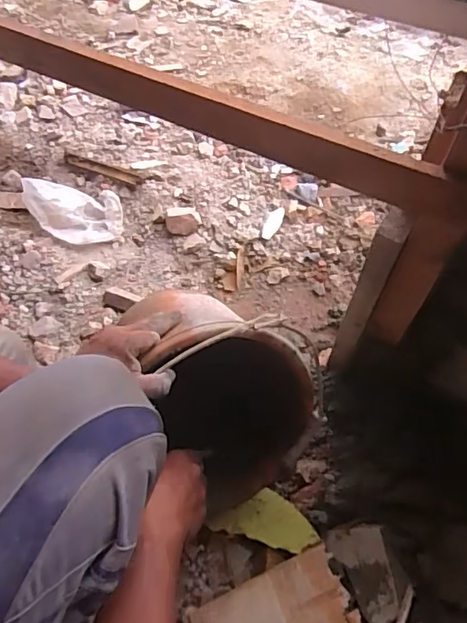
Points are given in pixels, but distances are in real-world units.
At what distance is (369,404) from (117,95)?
0.553 meters

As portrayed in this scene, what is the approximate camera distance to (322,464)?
0.778 m

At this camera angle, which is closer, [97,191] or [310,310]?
[310,310]

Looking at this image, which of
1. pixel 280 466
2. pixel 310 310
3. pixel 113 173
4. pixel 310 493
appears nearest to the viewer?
pixel 280 466

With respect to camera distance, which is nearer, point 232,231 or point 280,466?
point 280,466

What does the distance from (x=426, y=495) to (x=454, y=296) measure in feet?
0.929

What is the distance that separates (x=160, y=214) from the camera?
993mm

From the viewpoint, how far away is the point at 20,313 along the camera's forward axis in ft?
2.976

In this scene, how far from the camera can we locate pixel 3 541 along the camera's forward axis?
1.177 feet

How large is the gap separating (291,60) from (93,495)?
1208 millimetres

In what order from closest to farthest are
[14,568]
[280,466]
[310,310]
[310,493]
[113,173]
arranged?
[14,568] → [280,466] → [310,493] → [310,310] → [113,173]

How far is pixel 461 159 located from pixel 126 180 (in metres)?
0.730

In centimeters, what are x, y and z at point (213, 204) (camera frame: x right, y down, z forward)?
(-4.2, -21.5, 101.6)

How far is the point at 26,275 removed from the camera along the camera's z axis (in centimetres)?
94.0

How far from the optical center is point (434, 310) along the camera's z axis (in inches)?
27.01

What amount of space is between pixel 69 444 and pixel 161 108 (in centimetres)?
35.5

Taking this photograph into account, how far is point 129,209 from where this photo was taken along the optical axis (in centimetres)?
101.9

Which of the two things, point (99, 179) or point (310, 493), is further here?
point (99, 179)

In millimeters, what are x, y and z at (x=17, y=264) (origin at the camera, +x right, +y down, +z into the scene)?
(-405, -92, 950)

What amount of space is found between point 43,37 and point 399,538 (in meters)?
0.738

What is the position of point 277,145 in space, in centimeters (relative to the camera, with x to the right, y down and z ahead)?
(4.1, -16.4, 50.3)

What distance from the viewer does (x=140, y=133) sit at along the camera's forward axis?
3.682 ft

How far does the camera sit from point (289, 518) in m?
0.720
